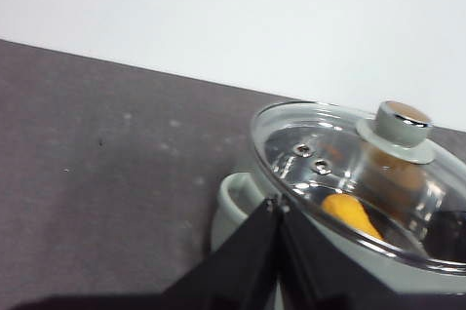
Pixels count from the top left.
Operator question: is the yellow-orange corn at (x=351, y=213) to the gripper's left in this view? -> nope
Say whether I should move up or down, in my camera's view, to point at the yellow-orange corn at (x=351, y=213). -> down
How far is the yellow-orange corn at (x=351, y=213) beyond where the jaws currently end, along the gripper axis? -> 22.6 centimetres
